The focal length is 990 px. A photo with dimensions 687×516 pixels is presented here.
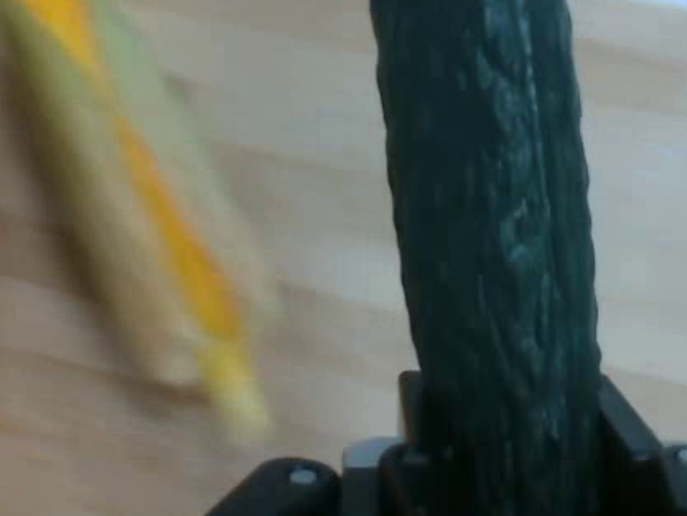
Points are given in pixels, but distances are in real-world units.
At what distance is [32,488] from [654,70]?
272 mm

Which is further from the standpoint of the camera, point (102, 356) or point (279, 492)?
point (102, 356)

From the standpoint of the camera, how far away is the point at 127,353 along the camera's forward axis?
36.3 centimetres

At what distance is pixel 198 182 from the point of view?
0.334 m

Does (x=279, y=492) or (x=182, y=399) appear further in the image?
(x=182, y=399)

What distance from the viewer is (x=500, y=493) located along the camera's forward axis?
0.146 meters

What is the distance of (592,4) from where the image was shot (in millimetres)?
382

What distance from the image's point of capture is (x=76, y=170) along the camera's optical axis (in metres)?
0.332

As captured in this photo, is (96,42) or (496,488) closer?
(496,488)

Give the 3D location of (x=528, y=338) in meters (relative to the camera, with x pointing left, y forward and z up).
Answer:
(-0.027, 0.145, -0.012)

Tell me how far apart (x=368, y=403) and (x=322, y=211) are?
73 millimetres

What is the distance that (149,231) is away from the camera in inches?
12.65

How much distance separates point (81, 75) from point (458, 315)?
22.9cm

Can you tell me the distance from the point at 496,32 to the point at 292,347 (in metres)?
0.229

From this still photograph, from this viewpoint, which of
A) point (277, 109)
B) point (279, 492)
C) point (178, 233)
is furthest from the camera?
point (277, 109)

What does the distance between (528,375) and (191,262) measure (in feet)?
0.625

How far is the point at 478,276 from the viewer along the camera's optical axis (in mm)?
145

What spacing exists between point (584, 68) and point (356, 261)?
0.370ft

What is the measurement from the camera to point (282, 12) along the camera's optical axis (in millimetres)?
392

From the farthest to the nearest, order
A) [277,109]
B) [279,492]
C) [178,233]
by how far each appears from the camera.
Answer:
1. [277,109]
2. [178,233]
3. [279,492]

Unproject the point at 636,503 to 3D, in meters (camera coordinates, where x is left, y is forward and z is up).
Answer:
(-0.042, 0.143, -0.035)

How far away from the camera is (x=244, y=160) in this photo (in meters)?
0.377

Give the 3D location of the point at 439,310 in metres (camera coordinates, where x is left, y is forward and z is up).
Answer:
(-0.014, 0.148, -0.008)
